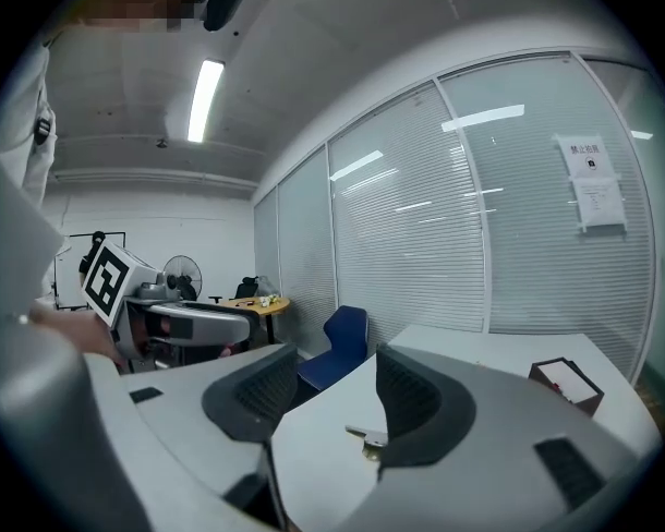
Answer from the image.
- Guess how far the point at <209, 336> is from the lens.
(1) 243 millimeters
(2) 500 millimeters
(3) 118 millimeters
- 3
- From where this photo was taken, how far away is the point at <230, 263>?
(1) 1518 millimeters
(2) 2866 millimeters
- 2
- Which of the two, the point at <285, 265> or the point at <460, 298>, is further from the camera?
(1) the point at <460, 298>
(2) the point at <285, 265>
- 2
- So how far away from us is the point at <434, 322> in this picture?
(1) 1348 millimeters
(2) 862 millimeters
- 2
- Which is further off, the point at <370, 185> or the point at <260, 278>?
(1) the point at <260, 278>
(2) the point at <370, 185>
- 1
